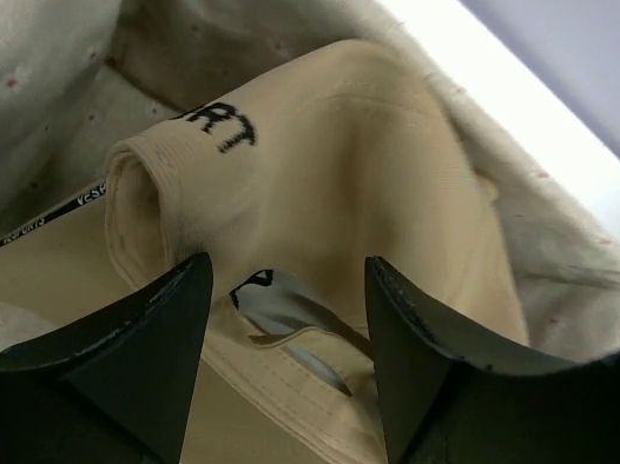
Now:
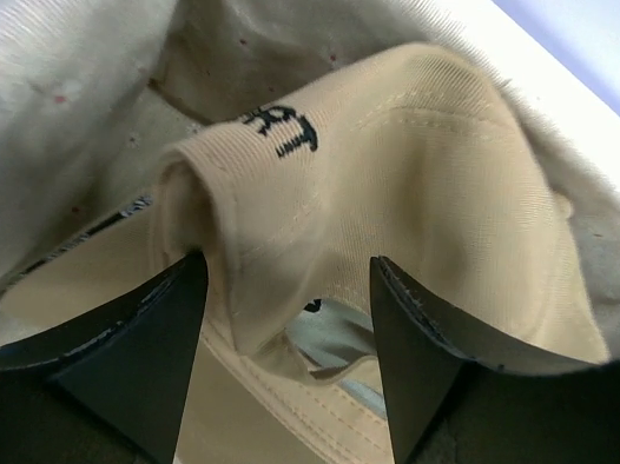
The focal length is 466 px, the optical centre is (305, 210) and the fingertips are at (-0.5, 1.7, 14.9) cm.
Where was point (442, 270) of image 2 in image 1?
[375, 244]
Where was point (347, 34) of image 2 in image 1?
[288, 27]
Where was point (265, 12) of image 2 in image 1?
[213, 1]
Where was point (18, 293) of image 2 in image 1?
out of view
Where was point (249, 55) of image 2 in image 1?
[200, 41]
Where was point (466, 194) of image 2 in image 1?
[395, 176]
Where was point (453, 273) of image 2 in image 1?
[385, 247]
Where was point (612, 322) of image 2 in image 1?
[534, 294]
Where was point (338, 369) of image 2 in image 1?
[283, 335]
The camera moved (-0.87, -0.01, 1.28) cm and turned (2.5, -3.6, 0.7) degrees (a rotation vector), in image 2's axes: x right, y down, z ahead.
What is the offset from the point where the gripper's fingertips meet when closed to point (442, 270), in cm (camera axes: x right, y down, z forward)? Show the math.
Same point in image 1: (375, 244)
Lens distortion: small
Corrected for the turn = (375, 244) rotated by (-2.5, 3.6, -0.7) degrees = (406, 264)
Shift in x = 406 - 442 = -36 px
Pixels from centre = 406 - 305 = 101 px
Depth = (focal length * move right - pixels from centre * move ahead) / shift = (466 * (-0.87) - 101 * 1.28) / (-36) = (-405.42 - 129.28) / (-36) = -534.7 / (-36) = 14.9 cm
Right of the camera = (x - centre x) * depth / focal length = (442 - 305) * 14.9 / 466 = 4.4 cm
Down from the camera = (y - centre y) * depth / focal length = (270 - 210) * 14.9 / 466 = 1.9 cm
Offset = (right, down, depth) - fingertips = (4.4, 1.9, 14.9) - (-0.5, 1.7, 14.9) = (4.9, 0.2, 0.0) cm
Between the fingers? maybe
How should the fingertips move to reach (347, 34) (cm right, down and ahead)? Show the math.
Same point in image 1: (288, 27)
Lens distortion: small
Corrected for the turn = (288, 27) rotated by (-2.5, 3.6, -0.7) degrees = (315, 50)
Shift in x = 315 - 347 = -32 px
Pixels from centre = 315 - 305 = 10 px
Depth = (focal length * move right - pixels from centre * move ahead) / shift = (466 * (-0.87) - 10 * 1.28) / (-32) = (-405.42 - 12.8) / (-32) = -418.22 / (-32) = 13.1 cm
Right of the camera = (x - centre x) * depth / focal length = (347 - 305) * 13.1 / 466 = 1.2 cm
Down from the camera = (y - centre y) * depth / focal length = (34 - 210) * 13.1 / 466 = -4.9 cm
Offset = (right, down, depth) - fingertips = (1.2, -4.9, 13.1) - (-0.5, 1.7, 14.9) = (1.7, -6.6, -1.8) cm
Between the fingers? no
